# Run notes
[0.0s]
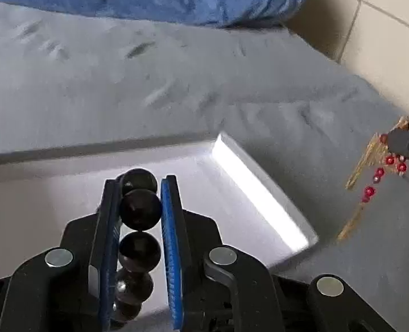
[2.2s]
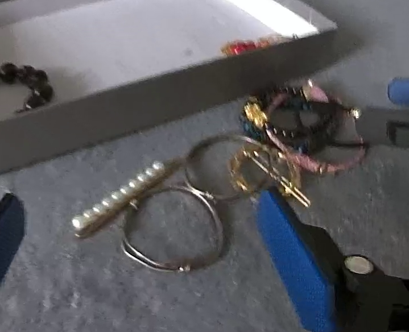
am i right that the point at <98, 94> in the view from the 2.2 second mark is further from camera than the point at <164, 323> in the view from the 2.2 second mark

Yes.

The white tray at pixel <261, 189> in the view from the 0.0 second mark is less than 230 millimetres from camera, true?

No.

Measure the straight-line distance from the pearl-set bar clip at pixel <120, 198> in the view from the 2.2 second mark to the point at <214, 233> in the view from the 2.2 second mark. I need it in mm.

47 millimetres.

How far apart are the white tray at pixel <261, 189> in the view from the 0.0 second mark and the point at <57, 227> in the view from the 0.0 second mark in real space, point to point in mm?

222 millimetres.

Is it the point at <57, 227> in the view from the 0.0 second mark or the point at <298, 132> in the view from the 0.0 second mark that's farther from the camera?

The point at <298, 132> in the view from the 0.0 second mark.

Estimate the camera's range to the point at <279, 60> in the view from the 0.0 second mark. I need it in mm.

866 millimetres.

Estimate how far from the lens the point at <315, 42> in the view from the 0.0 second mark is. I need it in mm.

1690 millimetres.

